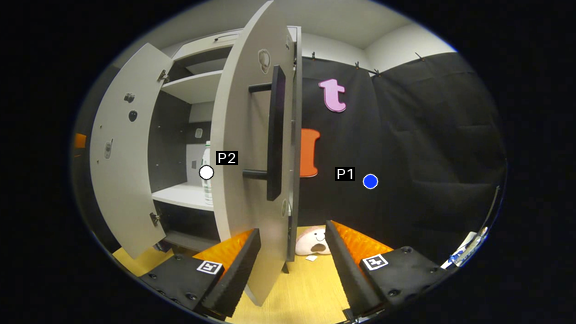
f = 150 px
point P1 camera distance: 87.2 centimetres
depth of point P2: 37.2 centimetres
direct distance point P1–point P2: 94.8 centimetres
